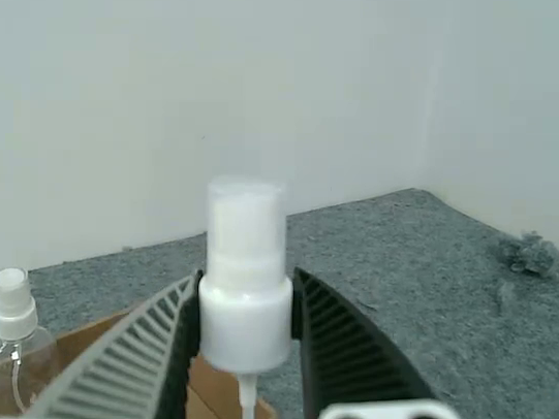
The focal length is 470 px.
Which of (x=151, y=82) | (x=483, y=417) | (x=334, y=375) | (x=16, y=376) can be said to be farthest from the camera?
(x=151, y=82)

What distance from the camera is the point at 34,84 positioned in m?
0.43

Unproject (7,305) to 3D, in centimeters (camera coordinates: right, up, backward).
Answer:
(-15.2, -5.4, -25.6)

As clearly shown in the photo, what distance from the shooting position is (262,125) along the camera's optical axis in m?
0.61

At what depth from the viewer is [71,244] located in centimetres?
52.4

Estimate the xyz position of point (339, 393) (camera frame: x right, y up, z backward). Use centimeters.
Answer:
(1.1, -3.4, -8.6)

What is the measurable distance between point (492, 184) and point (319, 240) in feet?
1.03

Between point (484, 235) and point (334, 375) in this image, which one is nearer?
point (334, 375)

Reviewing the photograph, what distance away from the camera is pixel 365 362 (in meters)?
0.09

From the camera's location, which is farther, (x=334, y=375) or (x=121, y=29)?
(x=121, y=29)

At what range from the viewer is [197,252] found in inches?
22.63

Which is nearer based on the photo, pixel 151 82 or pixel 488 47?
pixel 151 82

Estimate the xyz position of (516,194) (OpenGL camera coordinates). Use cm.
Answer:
(35.8, 2.3, -72.5)

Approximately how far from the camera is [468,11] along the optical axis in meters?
0.72

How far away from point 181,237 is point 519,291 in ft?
1.41

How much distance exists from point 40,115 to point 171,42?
15.2 cm

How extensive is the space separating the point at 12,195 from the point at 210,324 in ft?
1.42

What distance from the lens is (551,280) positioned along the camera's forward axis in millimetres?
625

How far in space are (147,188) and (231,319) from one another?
1.514ft

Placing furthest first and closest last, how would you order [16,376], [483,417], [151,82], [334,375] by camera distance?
[151,82] → [483,417] → [16,376] → [334,375]

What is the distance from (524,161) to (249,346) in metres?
0.70

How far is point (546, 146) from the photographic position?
674 mm

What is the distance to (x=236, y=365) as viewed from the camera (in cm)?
11.9
